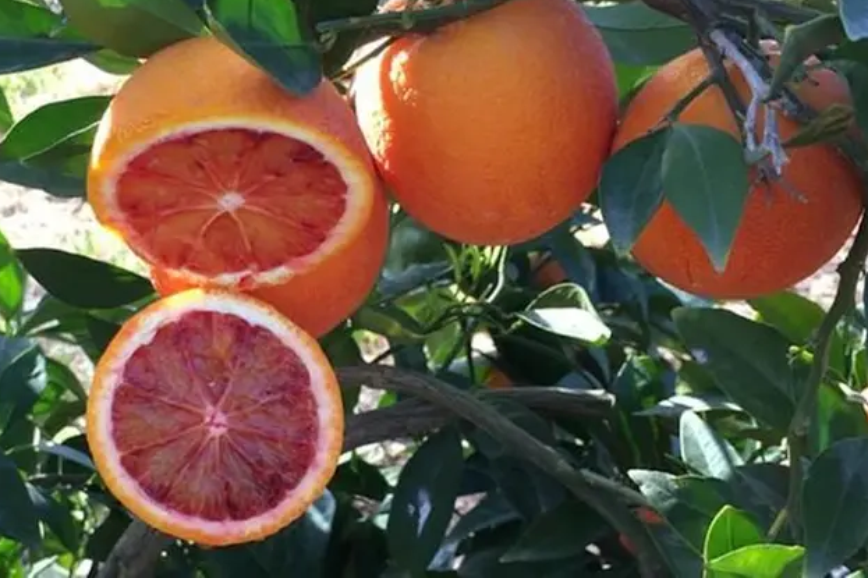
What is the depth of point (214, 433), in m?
0.586
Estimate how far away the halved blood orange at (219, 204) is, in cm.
52.2
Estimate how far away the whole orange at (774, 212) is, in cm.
50.7
